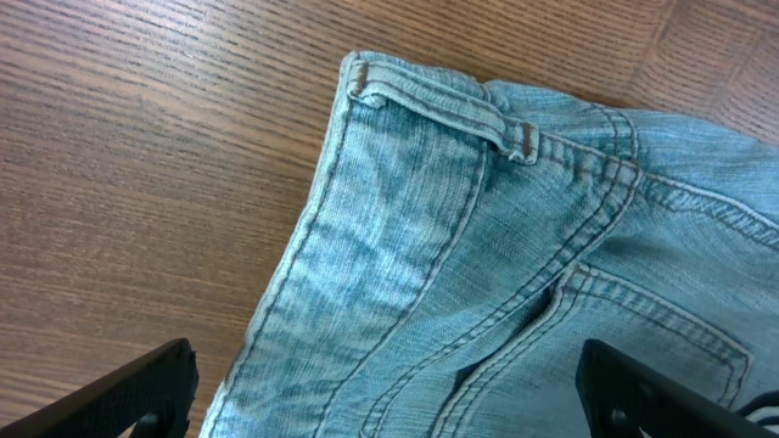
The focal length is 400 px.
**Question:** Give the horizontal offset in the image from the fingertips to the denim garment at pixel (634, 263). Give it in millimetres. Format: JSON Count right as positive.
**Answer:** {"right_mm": 94}

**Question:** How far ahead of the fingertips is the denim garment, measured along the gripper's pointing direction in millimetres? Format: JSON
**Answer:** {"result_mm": 58}

